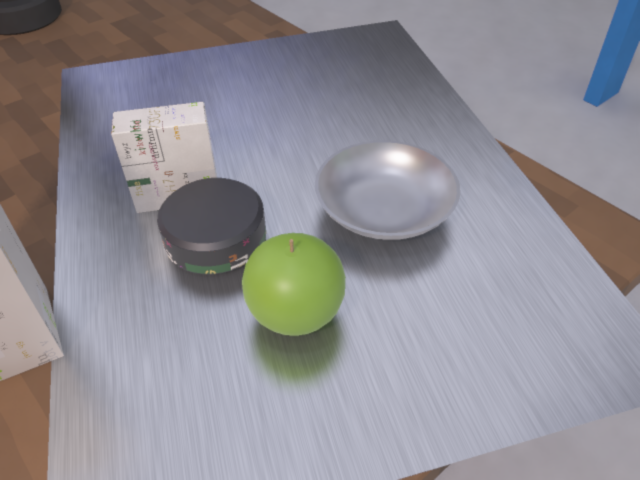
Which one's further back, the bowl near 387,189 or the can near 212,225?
bowl

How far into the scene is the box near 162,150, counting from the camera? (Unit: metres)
0.477

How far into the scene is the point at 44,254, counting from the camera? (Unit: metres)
0.486

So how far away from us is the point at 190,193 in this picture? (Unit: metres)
0.483

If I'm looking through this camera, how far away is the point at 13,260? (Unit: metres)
0.363

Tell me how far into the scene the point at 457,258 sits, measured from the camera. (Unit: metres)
0.477

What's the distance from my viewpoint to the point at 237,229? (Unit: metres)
0.454

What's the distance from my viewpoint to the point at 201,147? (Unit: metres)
0.482

